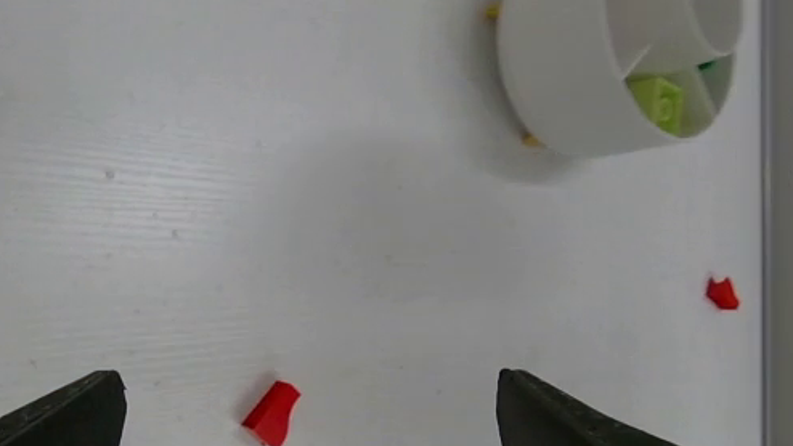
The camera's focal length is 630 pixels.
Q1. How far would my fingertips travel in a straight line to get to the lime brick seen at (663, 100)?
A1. Roughly 35.9 centimeters.

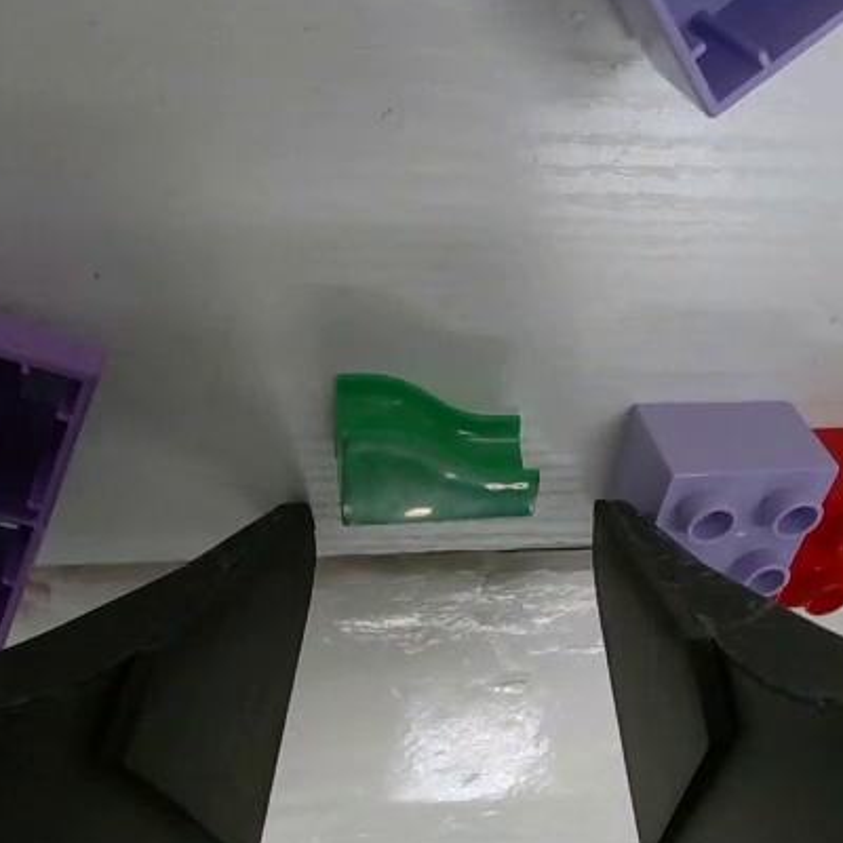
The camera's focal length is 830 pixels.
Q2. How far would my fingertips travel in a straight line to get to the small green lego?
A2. Roughly 2.1 centimeters.

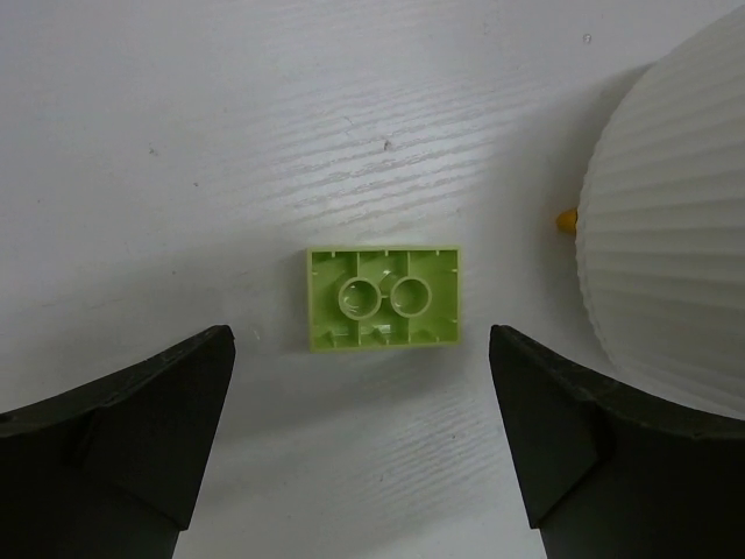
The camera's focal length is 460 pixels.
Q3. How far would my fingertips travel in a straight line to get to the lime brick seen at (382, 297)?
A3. Roughly 1.8 centimeters.

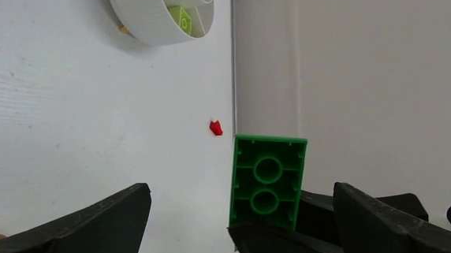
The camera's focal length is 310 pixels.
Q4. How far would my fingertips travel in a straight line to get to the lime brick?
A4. Roughly 36.4 centimeters.

